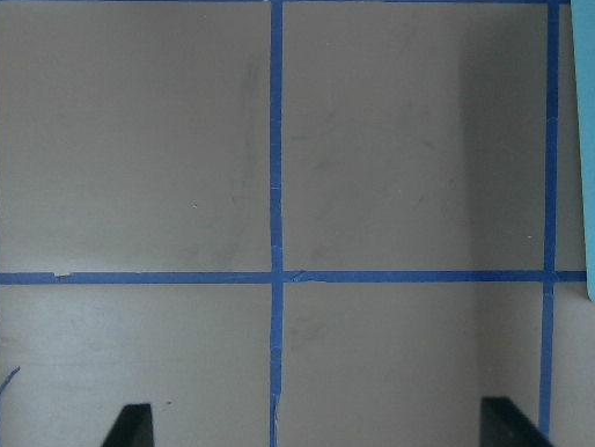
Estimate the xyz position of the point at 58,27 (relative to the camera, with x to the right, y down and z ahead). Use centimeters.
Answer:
(-20.0, -16.4, 44.0)

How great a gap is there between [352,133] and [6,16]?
30.6 centimetres

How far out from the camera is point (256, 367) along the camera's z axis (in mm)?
471

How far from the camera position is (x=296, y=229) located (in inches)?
18.30

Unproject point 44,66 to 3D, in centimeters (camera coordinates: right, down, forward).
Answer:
(-21.2, -13.2, 44.1)

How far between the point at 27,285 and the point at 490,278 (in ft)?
1.315

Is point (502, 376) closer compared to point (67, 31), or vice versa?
point (67, 31)

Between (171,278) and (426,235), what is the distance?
0.223 metres

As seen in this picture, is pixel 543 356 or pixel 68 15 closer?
pixel 68 15

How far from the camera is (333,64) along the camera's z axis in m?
0.457

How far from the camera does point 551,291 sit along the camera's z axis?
0.483 metres

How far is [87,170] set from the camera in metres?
0.449

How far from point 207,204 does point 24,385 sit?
22.4 cm

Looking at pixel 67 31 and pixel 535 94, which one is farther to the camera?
pixel 535 94

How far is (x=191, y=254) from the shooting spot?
46.0 centimetres

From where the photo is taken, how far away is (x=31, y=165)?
0.446 m

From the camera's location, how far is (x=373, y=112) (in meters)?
0.462

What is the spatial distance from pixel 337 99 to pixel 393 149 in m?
0.065

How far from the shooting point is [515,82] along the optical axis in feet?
1.536

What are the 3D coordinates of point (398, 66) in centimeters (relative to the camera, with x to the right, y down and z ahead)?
(8.6, -13.3, 46.1)

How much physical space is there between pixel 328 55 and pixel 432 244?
186 mm
